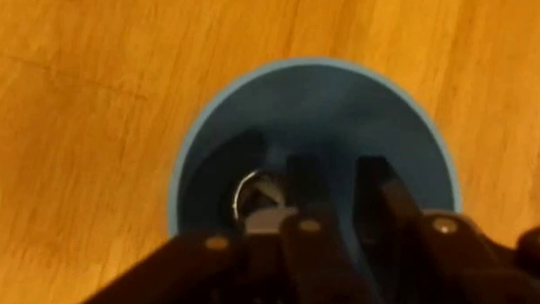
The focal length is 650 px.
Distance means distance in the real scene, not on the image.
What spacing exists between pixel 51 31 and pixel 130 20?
0.029m

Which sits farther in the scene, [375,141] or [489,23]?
[489,23]

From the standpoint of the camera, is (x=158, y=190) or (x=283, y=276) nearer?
(x=283, y=276)

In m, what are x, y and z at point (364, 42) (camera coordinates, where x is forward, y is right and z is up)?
(0.258, 0.037, 0.044)

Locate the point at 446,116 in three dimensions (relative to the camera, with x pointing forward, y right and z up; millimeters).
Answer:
(261, 69, 14)

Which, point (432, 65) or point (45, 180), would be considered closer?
point (45, 180)

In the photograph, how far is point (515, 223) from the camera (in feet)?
0.864

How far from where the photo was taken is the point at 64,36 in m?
0.234

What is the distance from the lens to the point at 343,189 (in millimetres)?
214

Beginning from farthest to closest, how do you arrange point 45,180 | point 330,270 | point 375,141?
point 45,180, point 375,141, point 330,270

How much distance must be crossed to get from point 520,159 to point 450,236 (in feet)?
0.507

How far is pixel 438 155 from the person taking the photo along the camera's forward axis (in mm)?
167

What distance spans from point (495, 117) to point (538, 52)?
35 mm

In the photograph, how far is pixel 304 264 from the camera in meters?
0.112

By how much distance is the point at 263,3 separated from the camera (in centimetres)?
25.1

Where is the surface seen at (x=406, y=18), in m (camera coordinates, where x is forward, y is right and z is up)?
(0.263, 0.055, 0.054)

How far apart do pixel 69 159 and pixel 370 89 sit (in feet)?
0.385

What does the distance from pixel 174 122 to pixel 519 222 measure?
0.141m

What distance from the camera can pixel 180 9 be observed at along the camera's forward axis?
244 mm

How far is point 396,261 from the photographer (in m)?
0.143

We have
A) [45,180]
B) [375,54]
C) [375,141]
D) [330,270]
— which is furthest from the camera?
[375,54]

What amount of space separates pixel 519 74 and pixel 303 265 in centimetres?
19.3

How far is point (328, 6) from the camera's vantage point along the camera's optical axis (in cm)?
25.7
